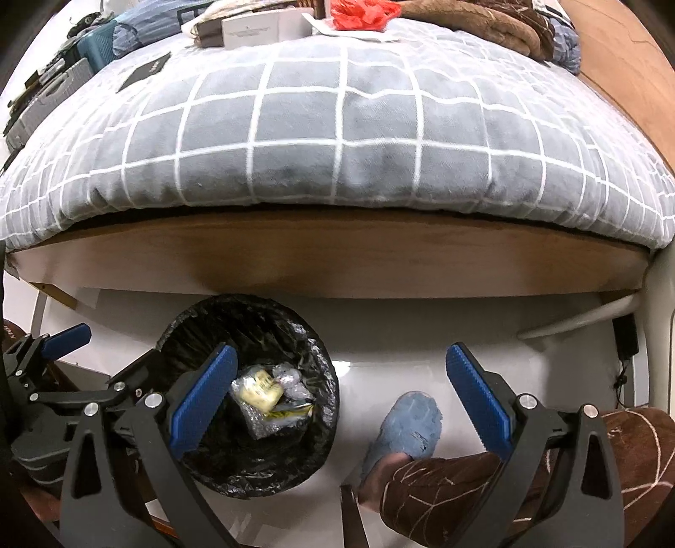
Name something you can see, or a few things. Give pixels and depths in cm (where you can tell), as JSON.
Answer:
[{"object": "white floor", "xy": [422, 332], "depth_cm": 58.2}, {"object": "brown patterned trouser leg", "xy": [464, 489]}, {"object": "red plastic bag", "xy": [362, 15]}, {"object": "brown blanket", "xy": [476, 23]}, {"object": "blue slipper", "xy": [409, 426], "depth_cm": 43.8}, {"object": "bed", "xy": [337, 252], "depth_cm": 24.0}]

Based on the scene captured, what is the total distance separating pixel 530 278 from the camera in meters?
0.29

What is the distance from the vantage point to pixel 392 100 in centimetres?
12.7

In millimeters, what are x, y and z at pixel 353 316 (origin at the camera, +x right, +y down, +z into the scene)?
(22, 96, 597)

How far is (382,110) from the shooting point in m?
0.13

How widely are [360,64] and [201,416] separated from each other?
0.690ft

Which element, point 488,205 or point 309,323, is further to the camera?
point 309,323

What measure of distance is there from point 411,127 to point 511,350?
2.156 ft

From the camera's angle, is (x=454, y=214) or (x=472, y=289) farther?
(x=472, y=289)

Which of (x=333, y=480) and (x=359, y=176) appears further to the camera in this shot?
(x=333, y=480)

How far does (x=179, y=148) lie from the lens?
0.12 meters

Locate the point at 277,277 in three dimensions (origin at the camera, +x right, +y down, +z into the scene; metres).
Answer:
(-0.075, 0.003, 0.288)

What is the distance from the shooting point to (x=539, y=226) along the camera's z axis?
0.651 feet

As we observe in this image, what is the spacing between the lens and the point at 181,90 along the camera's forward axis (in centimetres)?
12.0

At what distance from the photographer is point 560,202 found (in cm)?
14.0

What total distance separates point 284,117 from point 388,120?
2.32 inches

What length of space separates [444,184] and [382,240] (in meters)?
0.09

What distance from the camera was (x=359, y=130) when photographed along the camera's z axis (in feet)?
0.42
